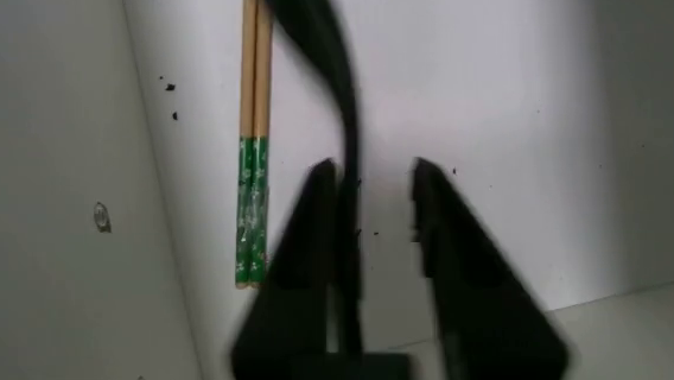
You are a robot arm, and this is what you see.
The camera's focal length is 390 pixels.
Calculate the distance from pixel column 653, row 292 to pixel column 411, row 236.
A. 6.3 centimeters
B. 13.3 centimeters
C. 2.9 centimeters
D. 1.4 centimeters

B

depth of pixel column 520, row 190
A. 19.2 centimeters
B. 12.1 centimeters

A

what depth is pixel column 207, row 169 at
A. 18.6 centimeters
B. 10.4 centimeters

A

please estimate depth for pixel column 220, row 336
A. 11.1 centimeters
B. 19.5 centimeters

B

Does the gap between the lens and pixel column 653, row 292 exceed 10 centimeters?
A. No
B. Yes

B

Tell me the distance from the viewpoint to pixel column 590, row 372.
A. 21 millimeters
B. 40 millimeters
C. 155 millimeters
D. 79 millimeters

C

